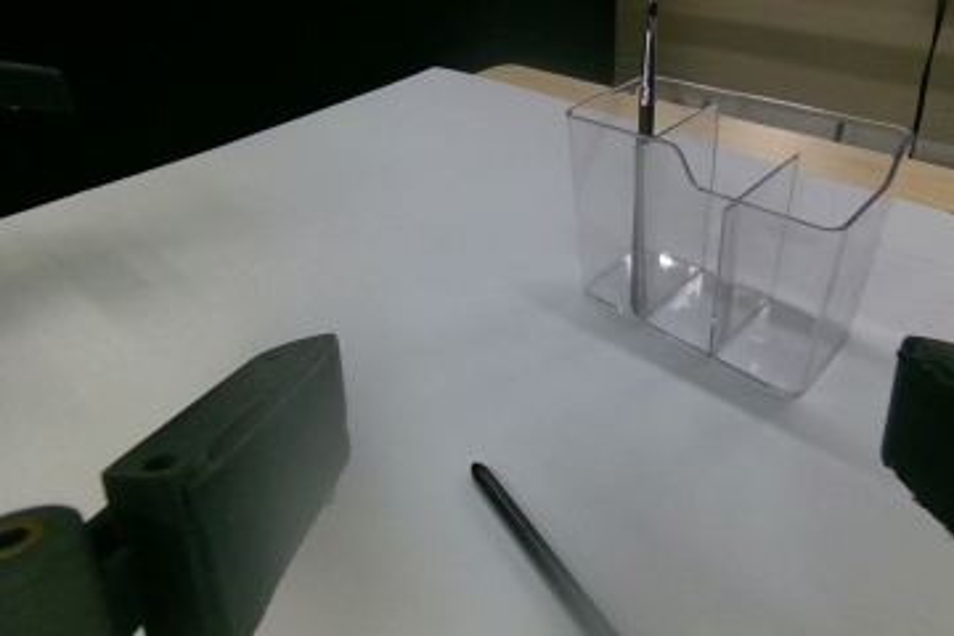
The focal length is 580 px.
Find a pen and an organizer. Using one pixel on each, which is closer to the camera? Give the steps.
Pen: at (576, 600), depth ≈ 18.9 cm
Organizer: at (735, 205), depth ≈ 21.3 cm
Depths: 18.9 < 21.3
Closer to the camera: pen
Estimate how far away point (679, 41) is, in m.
1.565
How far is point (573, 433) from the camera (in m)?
0.244
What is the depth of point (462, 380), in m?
0.274
